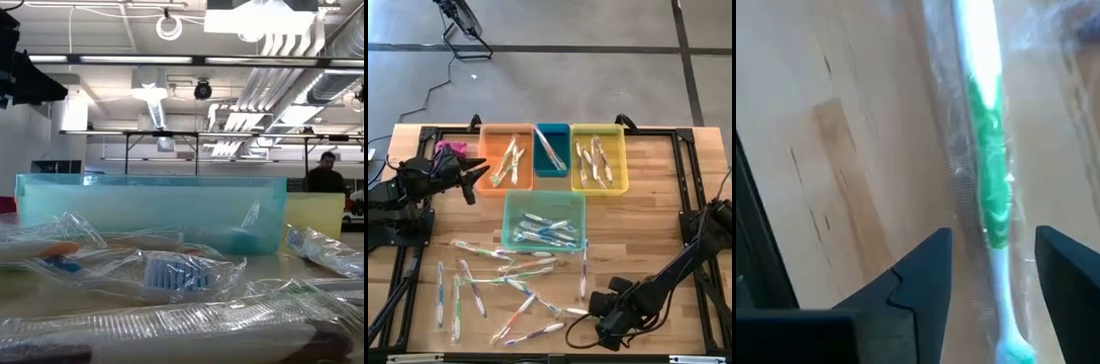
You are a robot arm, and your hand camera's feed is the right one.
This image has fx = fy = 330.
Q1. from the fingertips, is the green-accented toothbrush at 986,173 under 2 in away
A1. Yes.

